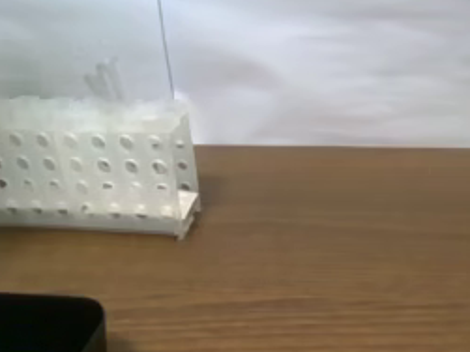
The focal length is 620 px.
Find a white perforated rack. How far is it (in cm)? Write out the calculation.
Pixel: (73, 163)
Edges: (72, 227), (79, 100)
Apparent size = √((79 − 72)² + (227 − 100)²) = 127 px
Real size ≈ 9.9 cm
Distance from the camera = focal length × real size ÷ apparent size = 620 × 9.9 ÷ 127 = 48.3 cm
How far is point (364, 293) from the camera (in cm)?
41.9
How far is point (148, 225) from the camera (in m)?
0.48
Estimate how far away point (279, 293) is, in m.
0.42
